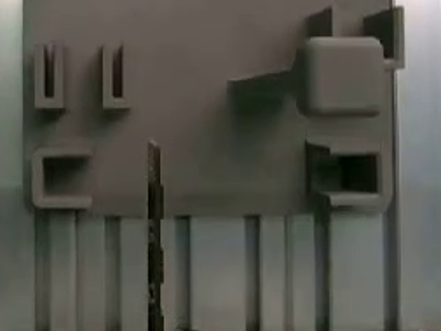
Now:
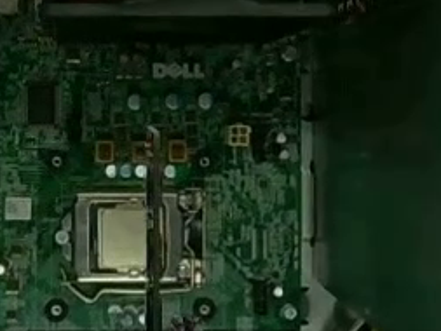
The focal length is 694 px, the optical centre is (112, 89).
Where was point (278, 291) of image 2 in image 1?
out of view
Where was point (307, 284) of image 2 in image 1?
out of view
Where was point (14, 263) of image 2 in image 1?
out of view
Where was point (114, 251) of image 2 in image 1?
out of view
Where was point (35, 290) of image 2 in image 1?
out of view
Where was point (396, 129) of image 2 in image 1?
out of view
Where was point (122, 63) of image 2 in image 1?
out of view
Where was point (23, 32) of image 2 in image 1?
out of view
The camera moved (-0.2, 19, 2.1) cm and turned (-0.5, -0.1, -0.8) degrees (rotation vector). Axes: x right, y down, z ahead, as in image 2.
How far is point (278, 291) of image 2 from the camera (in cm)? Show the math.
Match in image 1: out of view, so can't triangulate
Depth by eye ≈ 35.1 cm
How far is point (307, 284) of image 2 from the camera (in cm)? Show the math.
Match in image 1: out of view, so can't triangulate
Depth by eye ≈ 36.2 cm
